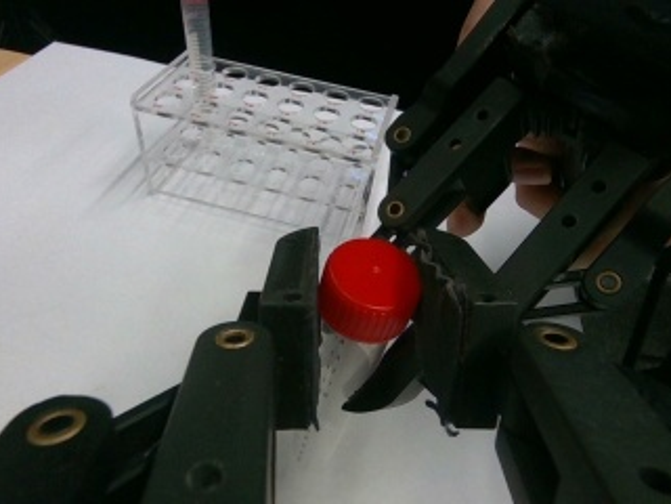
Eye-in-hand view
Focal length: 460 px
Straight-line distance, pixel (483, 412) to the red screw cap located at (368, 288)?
30 mm
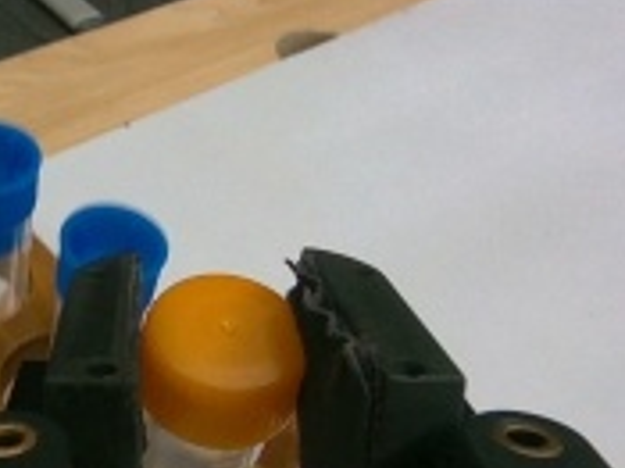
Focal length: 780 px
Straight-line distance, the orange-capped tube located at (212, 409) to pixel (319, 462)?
14 mm
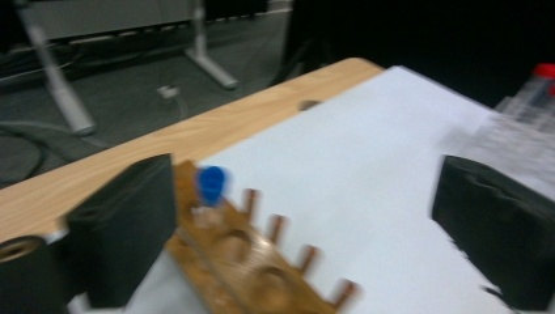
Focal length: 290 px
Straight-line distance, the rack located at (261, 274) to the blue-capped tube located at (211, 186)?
54 mm
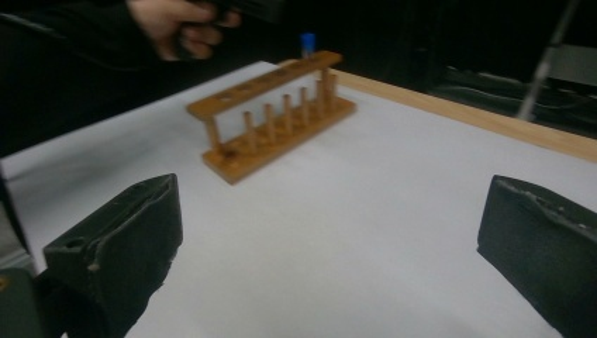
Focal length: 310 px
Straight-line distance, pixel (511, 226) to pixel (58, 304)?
100 mm
